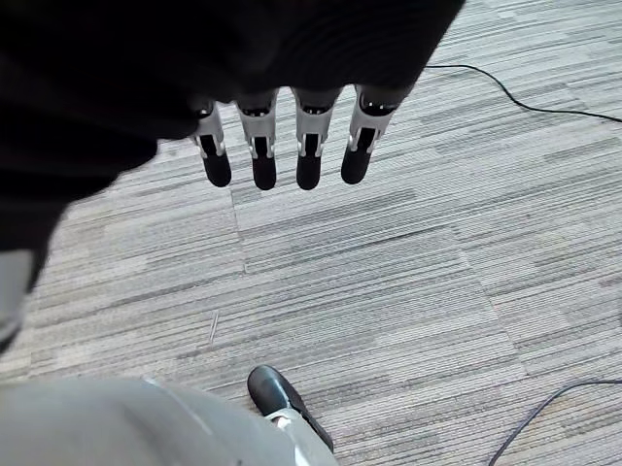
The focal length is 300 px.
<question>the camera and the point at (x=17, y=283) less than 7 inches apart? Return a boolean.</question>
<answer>true</answer>
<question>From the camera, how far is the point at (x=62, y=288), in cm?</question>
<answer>about 65.8 centimetres</answer>
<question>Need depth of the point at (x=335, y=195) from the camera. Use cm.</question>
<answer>about 74.5 centimetres</answer>
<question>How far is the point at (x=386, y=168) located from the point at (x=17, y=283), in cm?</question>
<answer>about 76.0 centimetres</answer>
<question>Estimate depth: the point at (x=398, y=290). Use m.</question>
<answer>about 0.619 metres</answer>
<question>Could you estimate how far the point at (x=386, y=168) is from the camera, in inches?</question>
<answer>about 30.3 inches</answer>
